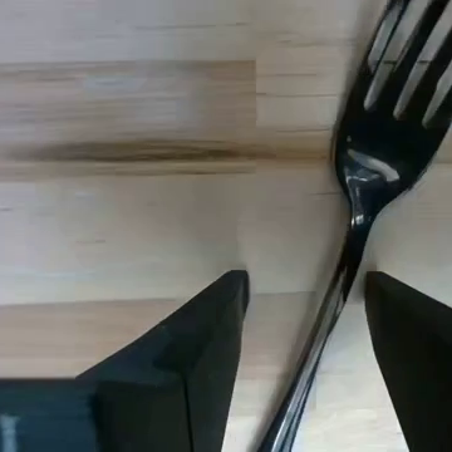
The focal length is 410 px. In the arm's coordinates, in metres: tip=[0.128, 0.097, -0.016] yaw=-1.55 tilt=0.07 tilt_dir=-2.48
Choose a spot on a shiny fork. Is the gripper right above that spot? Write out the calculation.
Shiny fork: pixel (358, 215)
Going straight down, the gripper lands at: (310, 289)
Offset right in the image ≈ 0.010 m
Offset up in the image ≈ 0.023 m
Image right, in the arm's axes = (cos(yaw), sin(yaw)) = (cos(-1.55), sin(-1.55)) = (0.021, -1.000)
Image up, in the arm's axes = (-sin(yaw), cos(yaw)) = (1.000, 0.021)
Move = offset right × image right + offset up × image up = 0.010 × (0.021, -1.000) + 0.023 × (1.000, 0.021) = (0.023, -0.010) m
Target = tip + move = (0.128, 0.097) + (0.023, -0.010) = (0.151, 0.087) m
Length of the move = √(0.023² + (-0.010)²) = 0.025 m
Lined up (within 0.02 m)? 0.025 ≥ 0.02, so no
